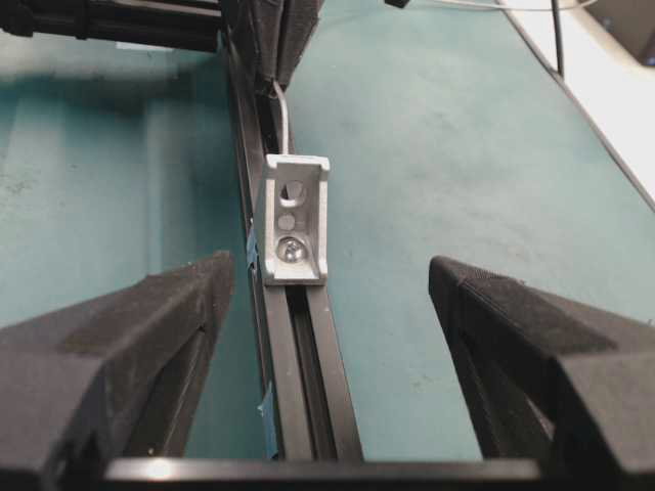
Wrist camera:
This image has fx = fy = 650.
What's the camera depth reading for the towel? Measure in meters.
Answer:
not visible
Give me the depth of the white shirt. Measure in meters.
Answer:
not visible
